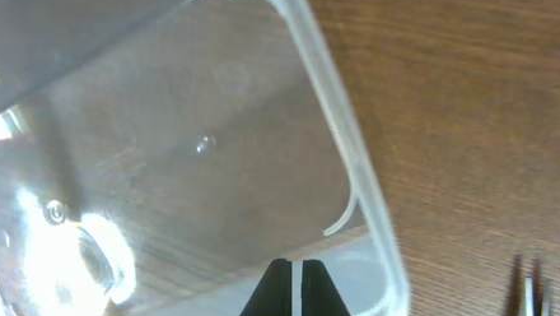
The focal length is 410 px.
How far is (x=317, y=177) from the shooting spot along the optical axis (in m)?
0.230

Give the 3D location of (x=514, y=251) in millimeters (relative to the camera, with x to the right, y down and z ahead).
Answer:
(116, 46, 202)

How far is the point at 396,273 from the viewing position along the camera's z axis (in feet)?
0.726

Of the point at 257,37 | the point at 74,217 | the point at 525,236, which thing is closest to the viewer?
the point at 525,236

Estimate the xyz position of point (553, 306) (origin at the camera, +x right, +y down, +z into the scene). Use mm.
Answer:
(132, 72, 199)

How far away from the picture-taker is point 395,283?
8.74 inches

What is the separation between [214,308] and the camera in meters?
0.258

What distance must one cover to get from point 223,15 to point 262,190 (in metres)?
0.104

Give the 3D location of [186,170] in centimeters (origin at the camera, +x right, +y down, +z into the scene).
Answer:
(-5.7, 0.7, 25.4)

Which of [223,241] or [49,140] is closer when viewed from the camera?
[223,241]

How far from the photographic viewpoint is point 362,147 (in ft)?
0.724

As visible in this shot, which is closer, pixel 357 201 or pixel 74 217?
pixel 357 201

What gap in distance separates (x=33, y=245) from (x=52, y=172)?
5.5cm

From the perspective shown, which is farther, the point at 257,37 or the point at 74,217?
the point at 74,217

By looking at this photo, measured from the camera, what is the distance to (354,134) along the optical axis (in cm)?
22.1

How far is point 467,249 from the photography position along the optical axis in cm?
20.9

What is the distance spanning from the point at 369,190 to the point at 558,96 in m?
0.102

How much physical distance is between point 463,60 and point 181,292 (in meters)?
0.212

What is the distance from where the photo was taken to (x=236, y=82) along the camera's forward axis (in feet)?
0.782

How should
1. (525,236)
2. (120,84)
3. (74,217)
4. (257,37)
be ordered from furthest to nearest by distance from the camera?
(74,217), (120,84), (257,37), (525,236)

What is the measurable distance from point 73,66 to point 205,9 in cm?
10.2

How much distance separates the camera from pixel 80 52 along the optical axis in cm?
27.0
